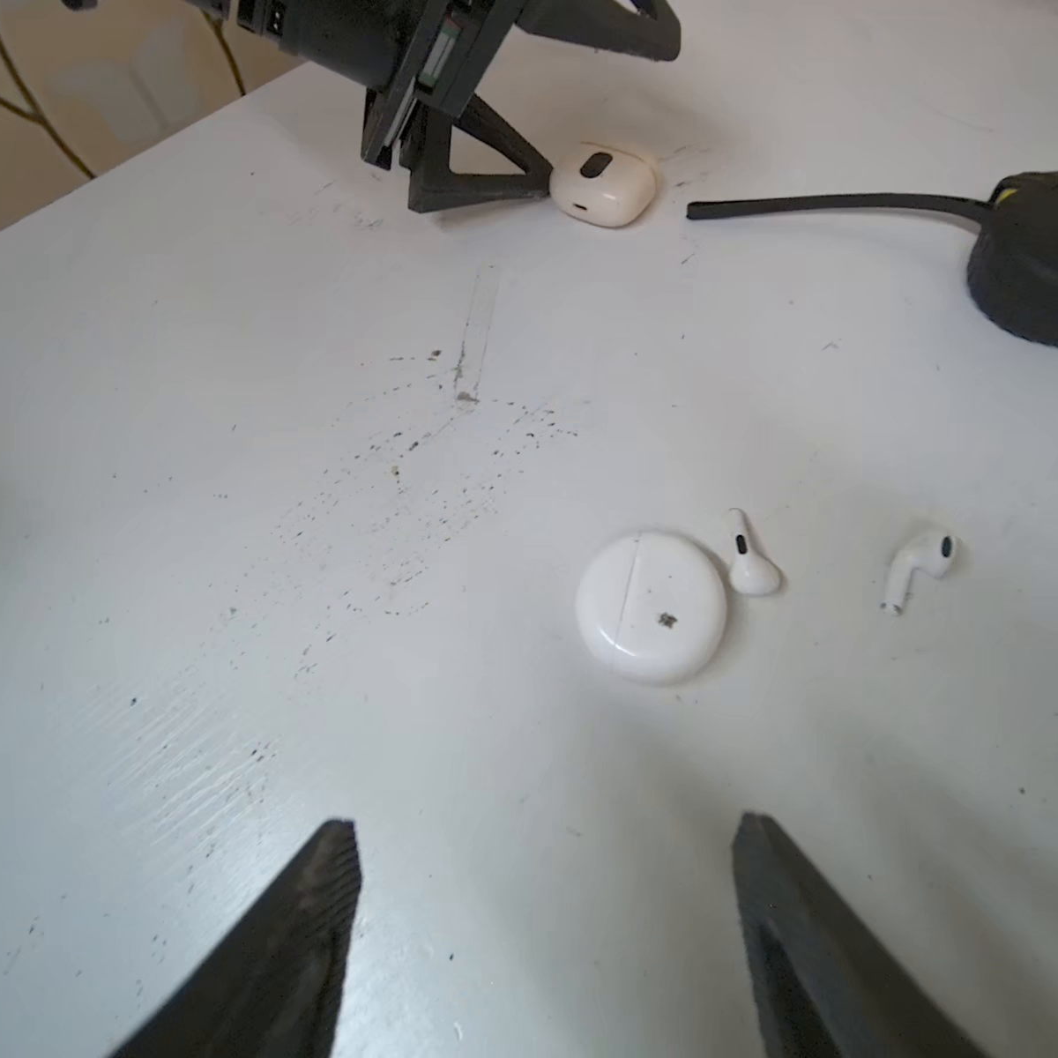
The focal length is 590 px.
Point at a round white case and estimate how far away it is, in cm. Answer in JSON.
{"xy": [650, 607], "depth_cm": 19.0}
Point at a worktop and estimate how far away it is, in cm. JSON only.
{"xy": [227, 642], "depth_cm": 22.7}
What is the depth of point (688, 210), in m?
0.304
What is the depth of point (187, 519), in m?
0.258
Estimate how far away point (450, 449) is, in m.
0.257
